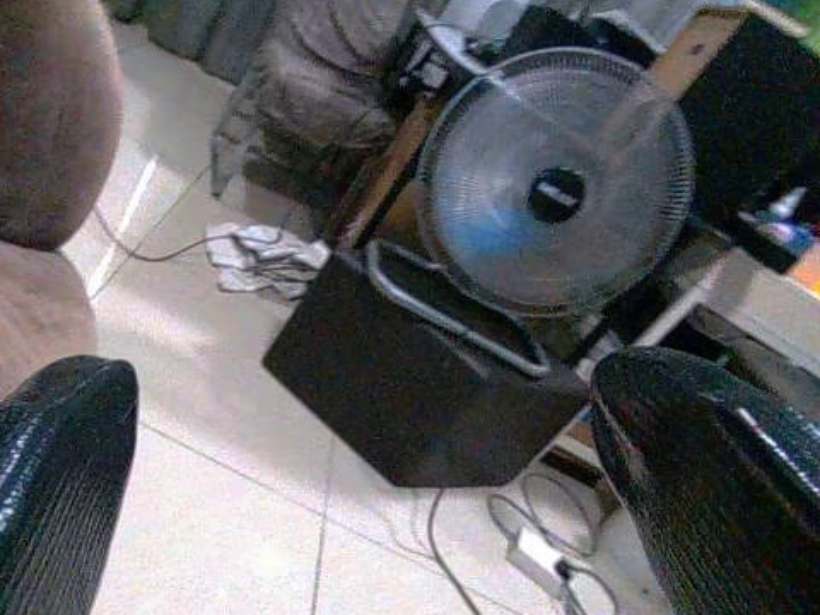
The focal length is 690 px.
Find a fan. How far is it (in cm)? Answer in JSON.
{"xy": [556, 171], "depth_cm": 117.6}
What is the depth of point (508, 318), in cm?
143.3
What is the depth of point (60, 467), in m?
0.072
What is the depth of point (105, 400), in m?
0.087
